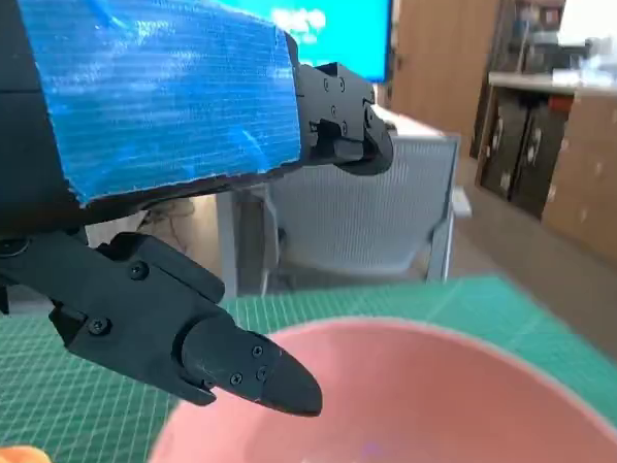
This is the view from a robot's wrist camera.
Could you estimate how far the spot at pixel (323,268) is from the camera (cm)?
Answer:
110.2 centimetres
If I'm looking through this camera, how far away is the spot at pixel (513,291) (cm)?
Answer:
47.4 centimetres
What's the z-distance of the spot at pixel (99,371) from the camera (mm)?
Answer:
324 millimetres
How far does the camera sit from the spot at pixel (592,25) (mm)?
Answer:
2633 millimetres
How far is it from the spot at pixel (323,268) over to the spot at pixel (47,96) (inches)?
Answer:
41.7 inches
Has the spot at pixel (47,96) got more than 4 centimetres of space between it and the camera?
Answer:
Yep
